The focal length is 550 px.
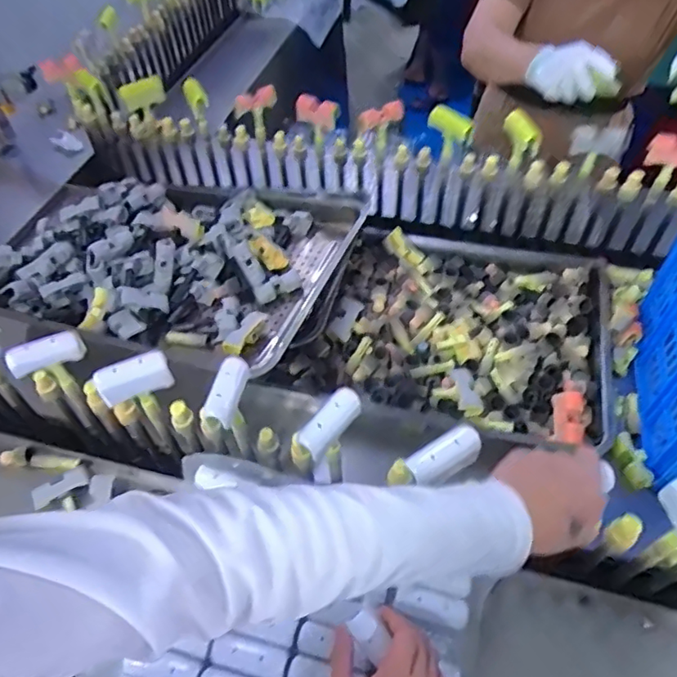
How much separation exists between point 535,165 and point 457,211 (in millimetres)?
175

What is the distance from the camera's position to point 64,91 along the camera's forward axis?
1.13 metres

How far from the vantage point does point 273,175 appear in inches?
42.94

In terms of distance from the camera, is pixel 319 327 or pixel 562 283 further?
pixel 562 283

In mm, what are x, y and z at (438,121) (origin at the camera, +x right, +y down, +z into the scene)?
(168, -365, 923)

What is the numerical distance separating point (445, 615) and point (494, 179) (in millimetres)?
707

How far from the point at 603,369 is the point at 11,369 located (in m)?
0.79

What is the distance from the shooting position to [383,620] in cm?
52.2

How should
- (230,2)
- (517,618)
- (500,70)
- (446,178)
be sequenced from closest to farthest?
(517,618), (446,178), (500,70), (230,2)

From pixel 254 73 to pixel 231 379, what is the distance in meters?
1.18

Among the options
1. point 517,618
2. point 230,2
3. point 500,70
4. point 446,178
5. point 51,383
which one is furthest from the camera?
point 230,2

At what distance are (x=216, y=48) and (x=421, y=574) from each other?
1.57m

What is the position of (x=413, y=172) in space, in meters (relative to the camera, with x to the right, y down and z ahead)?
(0.138, -0.305, 1.012)

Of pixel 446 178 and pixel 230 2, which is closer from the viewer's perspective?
pixel 446 178

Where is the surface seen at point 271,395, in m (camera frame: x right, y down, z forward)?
(-0.101, 0.086, 0.834)

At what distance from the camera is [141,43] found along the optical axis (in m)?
1.29

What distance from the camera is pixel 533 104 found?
104.9 centimetres

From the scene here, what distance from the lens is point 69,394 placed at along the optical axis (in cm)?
69.7

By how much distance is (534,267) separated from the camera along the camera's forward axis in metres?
0.99

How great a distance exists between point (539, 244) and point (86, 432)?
0.86 m

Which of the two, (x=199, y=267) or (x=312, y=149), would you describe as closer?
(x=199, y=267)

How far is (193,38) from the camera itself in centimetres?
159.8

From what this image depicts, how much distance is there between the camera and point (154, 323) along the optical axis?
837mm
